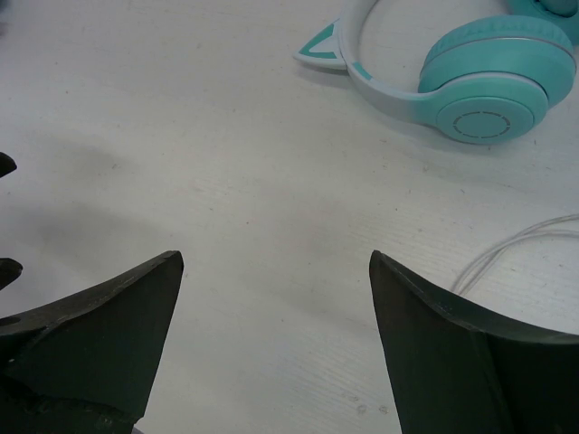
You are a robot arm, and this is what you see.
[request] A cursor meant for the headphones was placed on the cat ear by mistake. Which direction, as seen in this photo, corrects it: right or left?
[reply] Right
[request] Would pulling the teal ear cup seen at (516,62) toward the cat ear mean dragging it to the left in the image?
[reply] Yes
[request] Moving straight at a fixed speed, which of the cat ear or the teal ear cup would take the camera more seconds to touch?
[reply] The cat ear
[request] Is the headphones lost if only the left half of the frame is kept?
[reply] Yes
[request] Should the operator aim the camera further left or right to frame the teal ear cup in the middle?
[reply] Right
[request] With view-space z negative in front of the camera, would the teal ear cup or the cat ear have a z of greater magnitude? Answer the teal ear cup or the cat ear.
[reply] The cat ear
